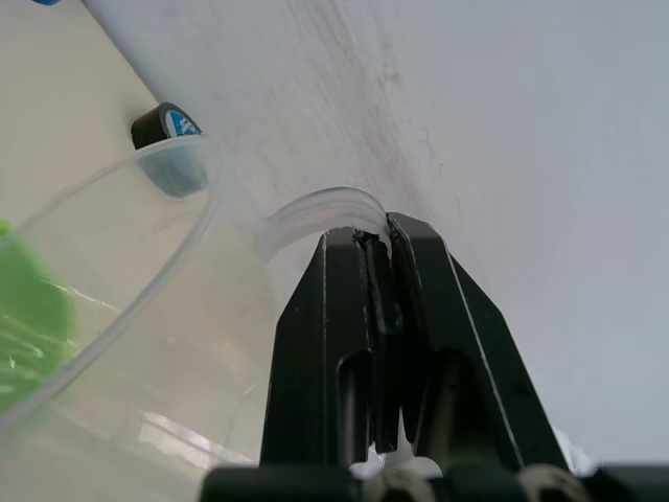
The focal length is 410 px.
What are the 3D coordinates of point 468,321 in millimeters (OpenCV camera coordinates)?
(20, 11, 62)

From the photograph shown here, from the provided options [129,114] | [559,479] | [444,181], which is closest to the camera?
[559,479]

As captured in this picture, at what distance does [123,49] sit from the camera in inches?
21.75

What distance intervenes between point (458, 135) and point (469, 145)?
2.6cm

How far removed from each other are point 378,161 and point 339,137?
0.244 ft

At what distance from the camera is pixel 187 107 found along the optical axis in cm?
59.4

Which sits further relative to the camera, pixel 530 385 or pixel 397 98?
pixel 397 98

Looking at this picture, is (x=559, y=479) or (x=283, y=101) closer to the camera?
(x=559, y=479)

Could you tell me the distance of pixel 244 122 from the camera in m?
0.61

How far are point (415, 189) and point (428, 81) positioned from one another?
17.1 centimetres

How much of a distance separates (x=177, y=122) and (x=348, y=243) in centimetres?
50.5

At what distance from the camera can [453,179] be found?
66.9cm

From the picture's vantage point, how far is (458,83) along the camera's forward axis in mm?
584

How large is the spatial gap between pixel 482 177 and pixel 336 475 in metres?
0.67

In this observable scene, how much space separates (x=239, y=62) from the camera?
22.38 inches

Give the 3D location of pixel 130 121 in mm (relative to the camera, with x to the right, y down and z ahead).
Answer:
(-241, -146, 483)

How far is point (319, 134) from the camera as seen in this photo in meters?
0.63

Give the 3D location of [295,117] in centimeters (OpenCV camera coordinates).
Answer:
(-6.0, -19.0, 61.3)

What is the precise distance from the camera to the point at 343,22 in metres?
0.55

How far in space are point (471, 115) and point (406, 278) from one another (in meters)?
0.61

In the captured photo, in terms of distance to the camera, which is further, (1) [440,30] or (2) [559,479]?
(1) [440,30]

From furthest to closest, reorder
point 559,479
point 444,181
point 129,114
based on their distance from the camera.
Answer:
point 444,181 → point 129,114 → point 559,479

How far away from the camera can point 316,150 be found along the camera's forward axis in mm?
639
